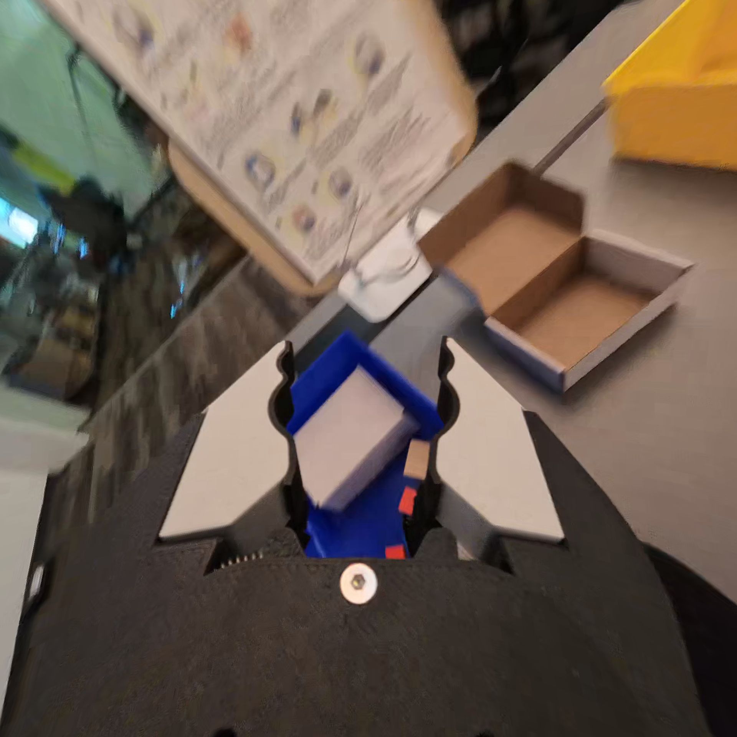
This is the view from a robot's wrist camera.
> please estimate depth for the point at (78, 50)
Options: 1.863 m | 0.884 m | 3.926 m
3.926 m
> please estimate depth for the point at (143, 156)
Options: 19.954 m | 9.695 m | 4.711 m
4.711 m
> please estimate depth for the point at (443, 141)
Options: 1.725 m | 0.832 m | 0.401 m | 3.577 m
0.401 m
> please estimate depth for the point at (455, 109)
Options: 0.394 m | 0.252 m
0.394 m
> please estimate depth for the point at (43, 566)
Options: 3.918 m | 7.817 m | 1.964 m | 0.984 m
1.964 m
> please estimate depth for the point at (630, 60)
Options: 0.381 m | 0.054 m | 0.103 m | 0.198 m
0.381 m
